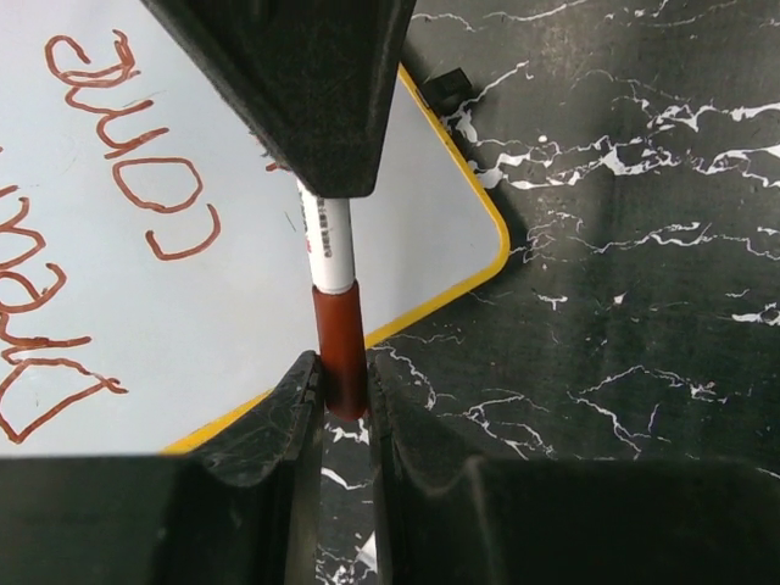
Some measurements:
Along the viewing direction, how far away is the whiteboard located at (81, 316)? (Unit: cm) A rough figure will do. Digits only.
21
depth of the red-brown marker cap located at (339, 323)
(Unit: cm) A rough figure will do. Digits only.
12
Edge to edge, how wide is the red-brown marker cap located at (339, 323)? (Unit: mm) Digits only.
10
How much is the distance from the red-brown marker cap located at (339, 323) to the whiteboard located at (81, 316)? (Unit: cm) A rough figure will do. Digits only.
14
